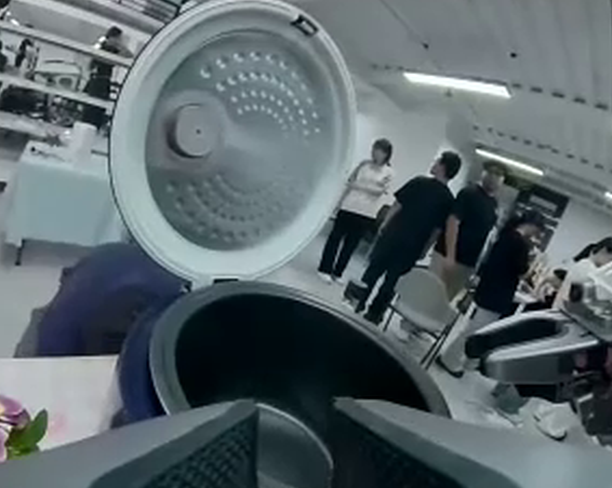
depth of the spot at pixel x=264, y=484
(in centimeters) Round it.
The spot at pixel x=264, y=484 sits about 13 centimeters away.
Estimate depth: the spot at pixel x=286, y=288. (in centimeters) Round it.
I'd say 35 centimeters.
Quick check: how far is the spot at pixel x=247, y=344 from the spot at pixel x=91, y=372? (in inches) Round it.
Roughly 10 inches.
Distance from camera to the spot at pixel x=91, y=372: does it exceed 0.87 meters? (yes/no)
no
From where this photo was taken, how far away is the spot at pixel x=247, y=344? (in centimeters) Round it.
33 centimeters from the camera.
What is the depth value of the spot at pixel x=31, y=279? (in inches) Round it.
Roughly 59 inches.
